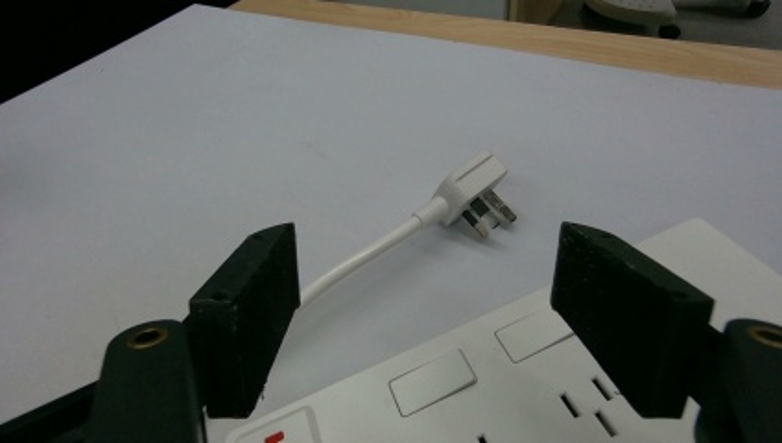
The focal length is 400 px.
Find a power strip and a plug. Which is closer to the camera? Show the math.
Power strip: at (504, 383), depth ≈ 13.9 cm
Plug: at (465, 189), depth ≈ 19.4 cm
Depths: 13.9 < 19.4
Answer: power strip
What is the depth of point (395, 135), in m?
0.284
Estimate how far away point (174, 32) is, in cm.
49.5
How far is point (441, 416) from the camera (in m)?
0.135
